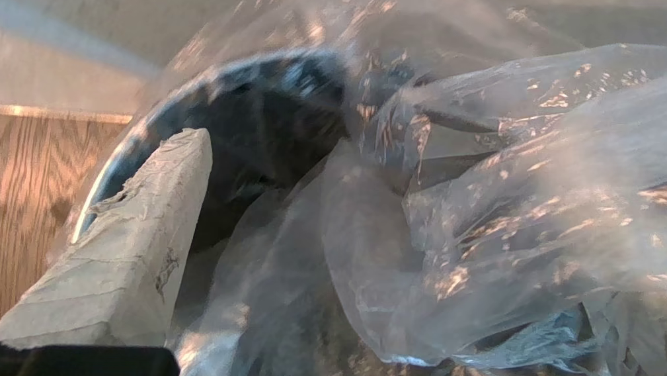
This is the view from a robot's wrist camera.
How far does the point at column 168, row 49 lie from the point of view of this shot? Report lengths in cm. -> About 49.7 cm from the camera.
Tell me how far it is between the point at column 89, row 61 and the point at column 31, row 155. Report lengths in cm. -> 13.8 cm or so.
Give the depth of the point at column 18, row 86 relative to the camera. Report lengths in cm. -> Its depth is about 53.2 cm.
